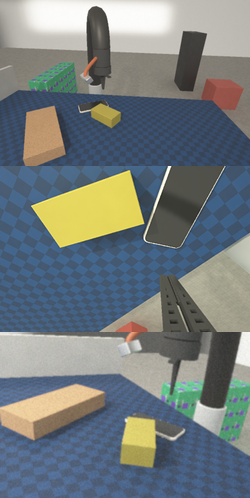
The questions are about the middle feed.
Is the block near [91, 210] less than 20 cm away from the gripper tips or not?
yep
